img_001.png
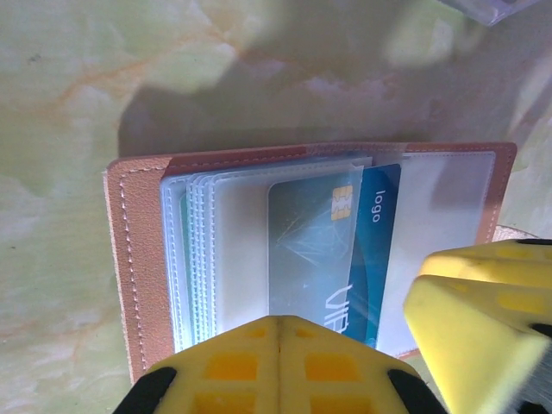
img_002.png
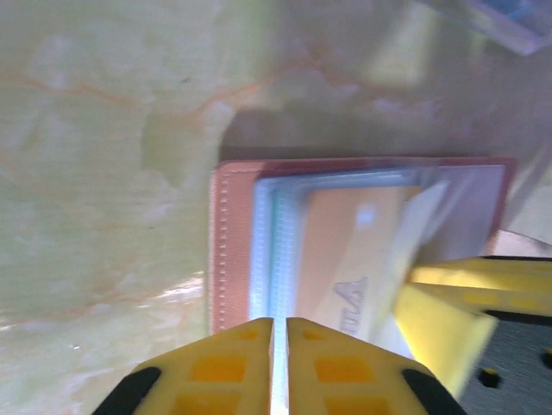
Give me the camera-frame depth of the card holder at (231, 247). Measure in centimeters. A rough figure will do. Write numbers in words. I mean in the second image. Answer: eleven centimetres
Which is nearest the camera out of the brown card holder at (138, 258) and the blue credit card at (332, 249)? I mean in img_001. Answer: the brown card holder
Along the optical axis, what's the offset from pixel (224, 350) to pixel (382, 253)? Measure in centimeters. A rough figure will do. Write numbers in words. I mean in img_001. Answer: six centimetres
